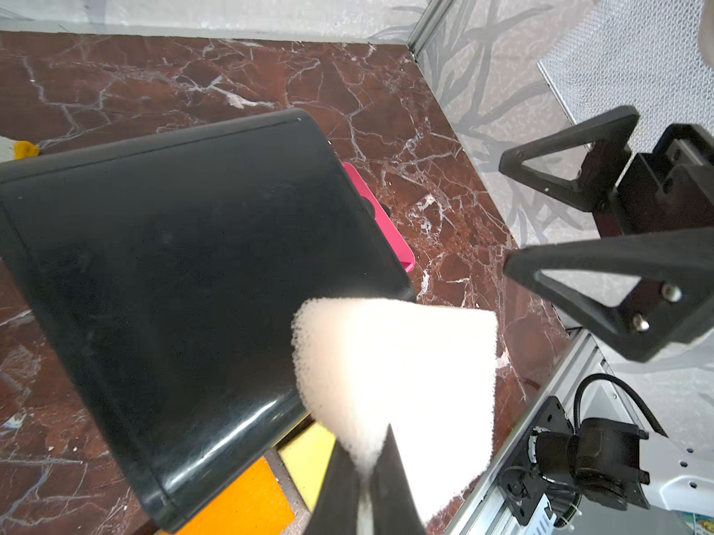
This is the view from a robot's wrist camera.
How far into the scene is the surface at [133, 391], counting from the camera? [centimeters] 13.9 centimeters
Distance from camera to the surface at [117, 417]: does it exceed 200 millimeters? no
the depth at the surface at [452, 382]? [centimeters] 11.7 centimeters
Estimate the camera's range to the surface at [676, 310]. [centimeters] 12.1 centimeters
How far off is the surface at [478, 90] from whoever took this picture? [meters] 0.659 meters
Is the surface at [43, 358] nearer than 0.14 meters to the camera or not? no
